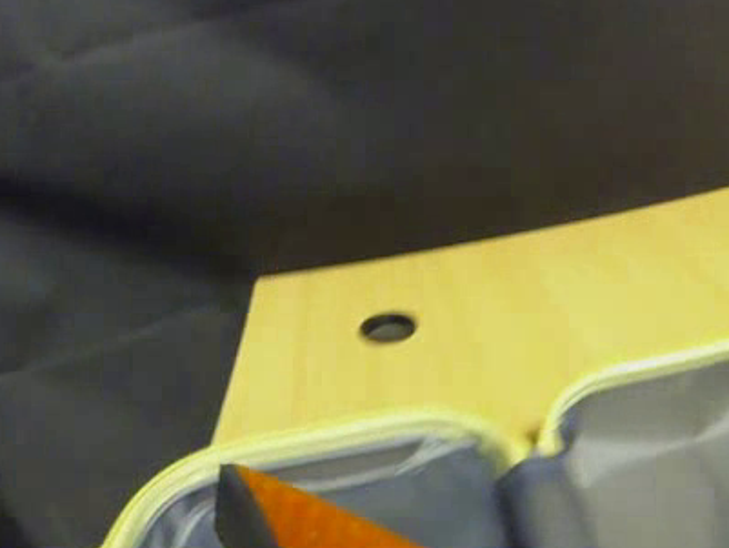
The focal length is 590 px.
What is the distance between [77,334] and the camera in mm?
611

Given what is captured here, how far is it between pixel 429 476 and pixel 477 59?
1.295 ft

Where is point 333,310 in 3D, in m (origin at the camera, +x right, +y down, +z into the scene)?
(-0.032, 0.043, 0.621)

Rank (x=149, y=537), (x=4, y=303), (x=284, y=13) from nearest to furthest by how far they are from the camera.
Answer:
(x=149, y=537) < (x=284, y=13) < (x=4, y=303)

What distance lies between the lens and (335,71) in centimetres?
49.8

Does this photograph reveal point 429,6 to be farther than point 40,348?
No

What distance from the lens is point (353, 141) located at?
21.41 inches

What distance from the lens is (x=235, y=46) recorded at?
46.8cm

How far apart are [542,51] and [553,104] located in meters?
0.060

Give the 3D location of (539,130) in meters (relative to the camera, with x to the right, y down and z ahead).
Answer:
(0.188, -0.151, 0.562)

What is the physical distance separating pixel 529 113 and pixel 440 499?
1.328 feet

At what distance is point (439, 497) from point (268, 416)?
0.200 metres

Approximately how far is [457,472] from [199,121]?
1.308 ft

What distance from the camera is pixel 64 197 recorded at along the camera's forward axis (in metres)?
0.521

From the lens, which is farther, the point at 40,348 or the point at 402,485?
the point at 40,348

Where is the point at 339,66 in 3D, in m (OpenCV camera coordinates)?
(-0.012, -0.206, 0.495)

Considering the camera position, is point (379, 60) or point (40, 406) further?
point (40, 406)

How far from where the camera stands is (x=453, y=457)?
13.13 inches

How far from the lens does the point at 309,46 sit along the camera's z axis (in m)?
0.479

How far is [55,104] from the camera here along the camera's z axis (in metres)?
0.461

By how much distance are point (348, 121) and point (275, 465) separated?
353 mm

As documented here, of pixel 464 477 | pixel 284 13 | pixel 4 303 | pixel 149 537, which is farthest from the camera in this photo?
pixel 4 303

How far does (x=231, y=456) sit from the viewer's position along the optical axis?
1.053 ft
